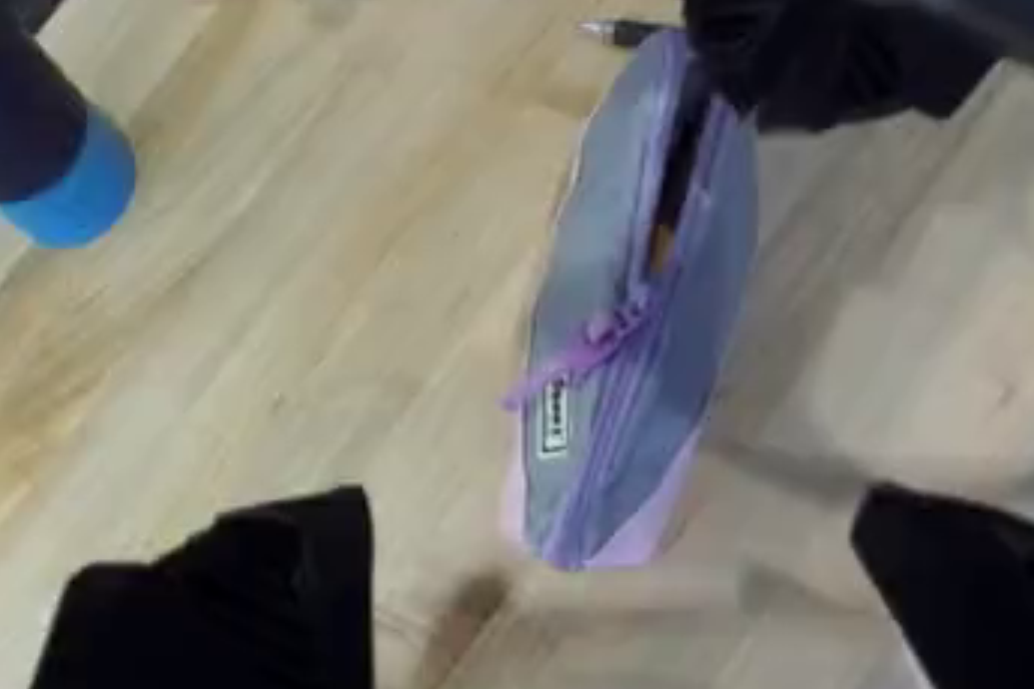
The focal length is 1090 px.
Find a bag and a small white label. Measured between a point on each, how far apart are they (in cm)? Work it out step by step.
Bag: at (636, 307), depth ≈ 40.7 cm
Small white label: at (549, 447), depth ≈ 43.8 cm
Offset in the image plane ≈ 5.9 cm
Depth offset = 43.8 - 40.7 = 3.1 cm
Straight-line distance = sqrt(offset in the image plane^2 + depth offset^2) = sqrt(5.9^2 + 3.1^2) = 6.7 cm
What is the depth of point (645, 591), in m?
0.478
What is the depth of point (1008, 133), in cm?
48.8
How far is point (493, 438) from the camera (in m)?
0.509
